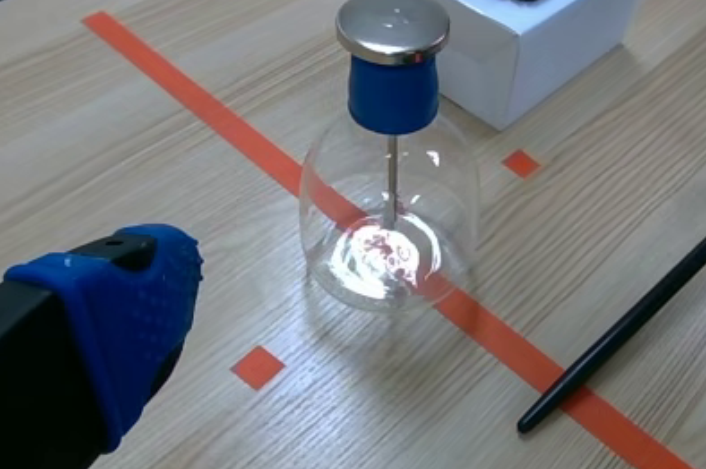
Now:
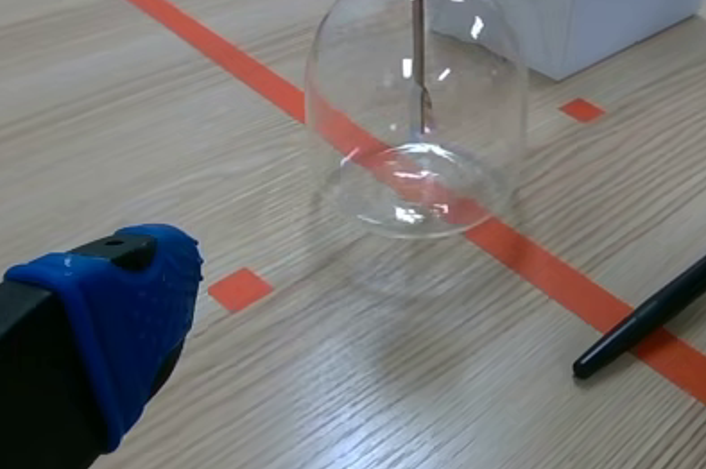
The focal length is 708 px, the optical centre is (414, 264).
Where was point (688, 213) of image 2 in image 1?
[605, 272]
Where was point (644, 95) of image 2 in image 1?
[572, 144]
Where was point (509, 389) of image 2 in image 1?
[471, 445]
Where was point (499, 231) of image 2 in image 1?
[458, 299]
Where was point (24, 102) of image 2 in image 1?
[29, 171]
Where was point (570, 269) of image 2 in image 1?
[513, 332]
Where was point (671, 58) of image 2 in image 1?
[596, 98]
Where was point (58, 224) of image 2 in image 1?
hidden
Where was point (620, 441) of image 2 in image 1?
out of view
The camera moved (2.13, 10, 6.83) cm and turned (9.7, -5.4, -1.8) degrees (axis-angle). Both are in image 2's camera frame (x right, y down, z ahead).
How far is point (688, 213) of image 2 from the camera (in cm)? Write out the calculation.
In image 1: (605, 272)
Lens distortion: small
With the camera's turn undone = (605, 272) rotated by (-9.7, 5.4, 1.8) degrees = (681, 403)
Shift in y = 403 - 213 = 190 px
Pixels from centre = 403 - 264 = 139 px
Depth = (focal length · move down - pixels from centre · move ahead) / shift = (708 · 10 - 139 · 6.83) / 190 = (7080 - 949.37) / 190 = 6130.63 / 190 = 32.3 cm
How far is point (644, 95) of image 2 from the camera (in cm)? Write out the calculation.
In image 1: (572, 144)
Lens distortion: small
With the camera's turn undone = (572, 144) rotated by (-9.7, 5.4, 1.8) degrees = (643, 270)
Shift in y = 270 - 95 = 175 px
Pixels from centre = 270 - 264 = 6 px
Depth = (focal length · move down - pixels from centre · move ahead) / shift = (708 · 10 - 6 · 6.83) / 175 = (7080 - 40.98) / 175 = 7039.02 / 175 = 40.2 cm
